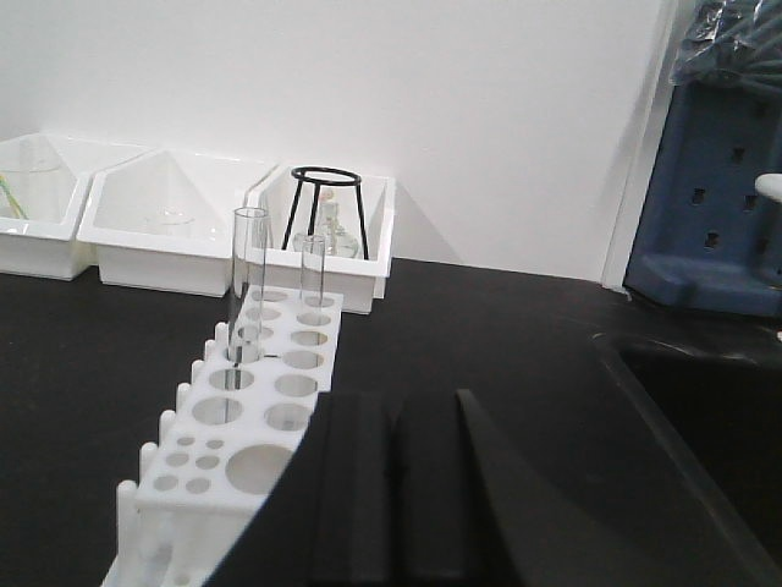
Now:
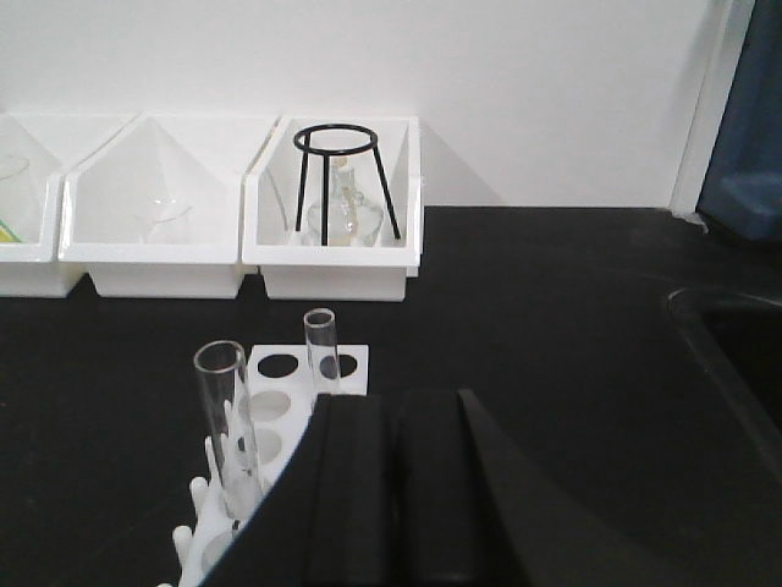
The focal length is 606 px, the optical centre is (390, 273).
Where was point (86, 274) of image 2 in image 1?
[92, 266]
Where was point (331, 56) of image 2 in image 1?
[329, 120]
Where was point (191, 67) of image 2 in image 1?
[209, 115]
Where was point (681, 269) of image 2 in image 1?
[605, 320]
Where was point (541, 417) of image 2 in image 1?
[479, 398]
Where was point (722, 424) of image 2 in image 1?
[627, 417]
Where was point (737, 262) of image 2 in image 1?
[652, 321]
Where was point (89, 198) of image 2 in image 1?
[110, 196]
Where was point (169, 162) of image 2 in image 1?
[175, 191]
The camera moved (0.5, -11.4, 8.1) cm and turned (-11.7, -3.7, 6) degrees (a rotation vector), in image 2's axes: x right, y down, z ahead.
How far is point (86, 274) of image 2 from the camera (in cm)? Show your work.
Match in image 1: (92, 266)
Lens distortion: small
Without the rotation = (92, 266) rotated by (11.7, 3.7, -6) degrees = (129, 172)
Shift in y = 172 − 274 = -102 px
Pixels from centre = 172 − 273 = -101 px
Depth = (focal length × move down − pixels from centre × move ahead) / shift = (606 × (-11.4) − (-101) × 8.1) / (-102) = (-6908.4 − (-818.1)) / (-102) = -6090.3 / (-102) = 59.7 cm
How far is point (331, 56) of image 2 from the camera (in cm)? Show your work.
Match in image 1: (329, 120)
Lens distortion: small
Without the rotation = (329, 120) rotated by (11.7, 3.7, -6) degrees = (342, -13)
Shift in y = -13 − 56 = -69 px
Pixels from centre = -13 − 273 = -286 px
Depth = (focal length × move down − pixels from centre × move ahead) / shift = (606 × (-11.4) − (-286) × 8.1) / (-69) = (-6908.4 − (-2316.6)) / (-69) = -4591.8 / (-69) = 66.5 cm
